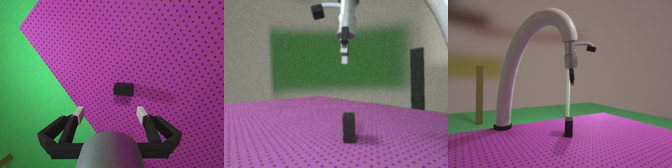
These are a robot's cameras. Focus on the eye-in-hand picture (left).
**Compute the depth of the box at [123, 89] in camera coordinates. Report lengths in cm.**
Estimated at 31.8 cm.

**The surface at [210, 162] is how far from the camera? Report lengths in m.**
Roughly 0.384 m from the viewpoint.

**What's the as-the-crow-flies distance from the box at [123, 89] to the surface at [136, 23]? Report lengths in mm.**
It comes to 261 mm.

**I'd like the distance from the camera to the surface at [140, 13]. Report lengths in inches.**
I'd say 13.0 in.

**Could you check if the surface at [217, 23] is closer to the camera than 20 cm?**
no

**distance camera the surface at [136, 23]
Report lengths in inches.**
About 13.4 in.

